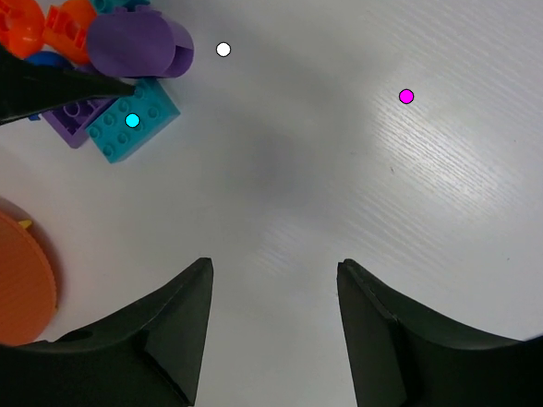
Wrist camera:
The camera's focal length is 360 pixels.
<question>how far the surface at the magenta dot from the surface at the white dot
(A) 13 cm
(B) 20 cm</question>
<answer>(A) 13 cm</answer>
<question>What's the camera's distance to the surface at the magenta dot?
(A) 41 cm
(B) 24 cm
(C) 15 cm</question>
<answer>(B) 24 cm</answer>
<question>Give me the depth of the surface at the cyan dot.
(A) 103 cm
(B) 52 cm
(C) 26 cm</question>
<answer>(C) 26 cm</answer>
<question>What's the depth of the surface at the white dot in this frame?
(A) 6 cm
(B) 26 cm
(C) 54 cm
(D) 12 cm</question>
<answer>(B) 26 cm</answer>
